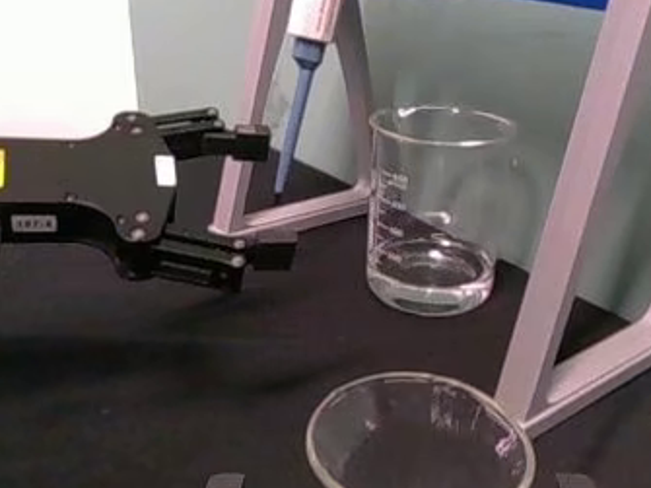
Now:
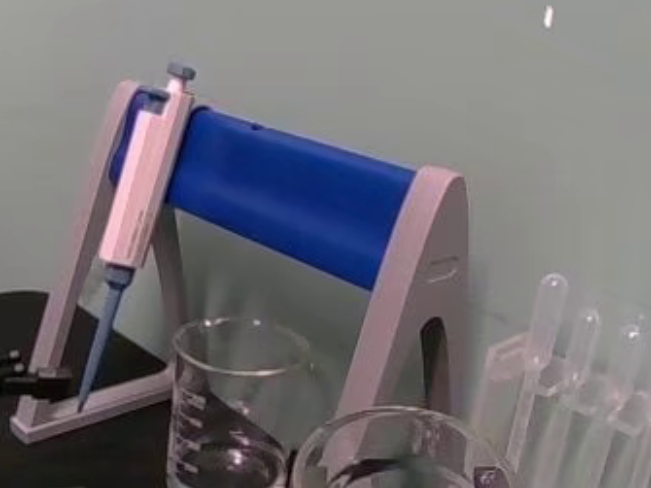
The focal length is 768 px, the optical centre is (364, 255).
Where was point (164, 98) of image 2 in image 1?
out of view
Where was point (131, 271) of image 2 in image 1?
[321, 46]
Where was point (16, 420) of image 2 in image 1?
[214, 227]
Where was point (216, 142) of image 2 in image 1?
out of view
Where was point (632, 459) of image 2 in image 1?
out of view
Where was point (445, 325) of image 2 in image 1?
out of view
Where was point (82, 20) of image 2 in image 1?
out of view
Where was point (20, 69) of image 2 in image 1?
out of view
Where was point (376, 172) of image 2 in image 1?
out of view
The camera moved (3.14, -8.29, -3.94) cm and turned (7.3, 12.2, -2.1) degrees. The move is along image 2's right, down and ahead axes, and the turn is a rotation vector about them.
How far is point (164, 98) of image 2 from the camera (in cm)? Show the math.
Match in image 1: out of view, so can't triangulate
Depth by eye ≈ 49.6 cm
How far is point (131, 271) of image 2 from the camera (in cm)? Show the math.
Match in image 1: (321, 46)
Lens distortion: small
Corrected for the turn = (321, 46) rotated by (-7.3, -12.2, 2.1) degrees = (162, 139)
Shift in y = 139 − 271 = -132 px
Pixels from centre = 139 − 255 = -116 px
Depth = (focal length × move down − pixels from centre × move ahead) / shift = (768 × (-8.29) − (-116) × (-3.94)) / (-132) = (-6366.72 − 457.04) / (-132) = -6823.76 / (-132) = 51.7 cm
